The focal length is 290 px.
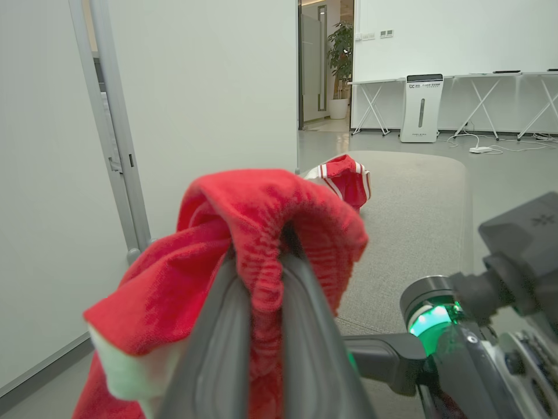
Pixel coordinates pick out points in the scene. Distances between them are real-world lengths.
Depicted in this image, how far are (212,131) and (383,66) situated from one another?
3301mm

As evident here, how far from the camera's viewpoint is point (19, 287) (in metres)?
0.552

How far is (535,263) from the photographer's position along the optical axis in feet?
0.249

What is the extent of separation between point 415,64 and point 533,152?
60.30 inches

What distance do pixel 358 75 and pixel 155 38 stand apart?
11.367ft

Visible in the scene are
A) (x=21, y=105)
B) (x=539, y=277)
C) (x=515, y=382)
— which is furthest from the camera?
(x=21, y=105)

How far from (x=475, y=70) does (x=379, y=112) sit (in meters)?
1.073

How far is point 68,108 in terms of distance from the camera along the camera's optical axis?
0.583 m

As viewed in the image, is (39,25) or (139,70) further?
(139,70)

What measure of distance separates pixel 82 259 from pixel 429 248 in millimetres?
766

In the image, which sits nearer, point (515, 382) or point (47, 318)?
point (515, 382)

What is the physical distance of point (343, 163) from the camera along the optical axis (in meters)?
0.522

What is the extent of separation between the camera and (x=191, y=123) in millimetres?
889

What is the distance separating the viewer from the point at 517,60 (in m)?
2.891

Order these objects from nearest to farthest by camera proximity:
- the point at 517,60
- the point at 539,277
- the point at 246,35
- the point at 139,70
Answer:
1. the point at 539,277
2. the point at 139,70
3. the point at 246,35
4. the point at 517,60

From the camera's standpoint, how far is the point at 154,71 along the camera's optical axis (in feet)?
2.442

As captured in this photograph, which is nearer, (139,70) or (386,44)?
(139,70)

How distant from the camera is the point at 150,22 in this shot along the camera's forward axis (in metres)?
0.710

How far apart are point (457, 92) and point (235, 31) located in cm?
320.0

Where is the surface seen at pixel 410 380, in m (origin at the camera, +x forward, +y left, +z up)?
(0.133, -0.059, -0.077)

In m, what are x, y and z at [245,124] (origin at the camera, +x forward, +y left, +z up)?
(1.130, 0.134, 0.344)

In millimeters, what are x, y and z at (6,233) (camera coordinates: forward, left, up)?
(517, 552, -50)

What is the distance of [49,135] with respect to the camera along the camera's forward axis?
56.0 centimetres
